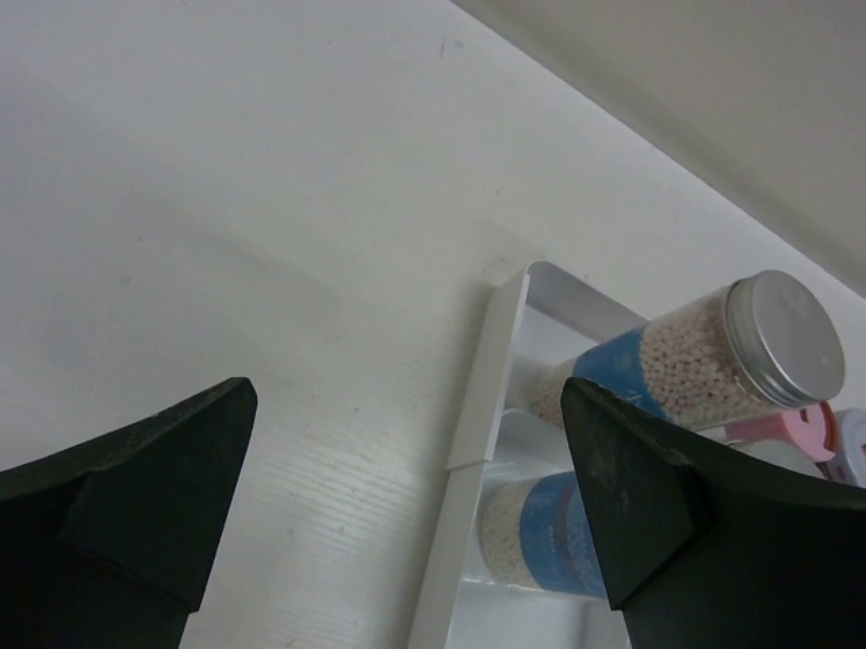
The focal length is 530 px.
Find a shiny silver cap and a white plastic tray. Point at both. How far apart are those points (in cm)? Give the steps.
Shiny silver cap: pixel (782, 337), depth ≈ 20.8 cm
White plastic tray: pixel (548, 317), depth ≈ 36.1 cm
Difference across the image ≈ 5.9 cm
Depth difference = 36.1 - 20.8 = 15.3 cm
Total distance = sqrt(difference across the image^2 + depth difference^2) = sqrt(5.9^2 + 15.3^2) = 16.4 cm
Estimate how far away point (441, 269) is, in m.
0.339
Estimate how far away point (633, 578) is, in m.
0.100
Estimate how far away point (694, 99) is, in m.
0.489
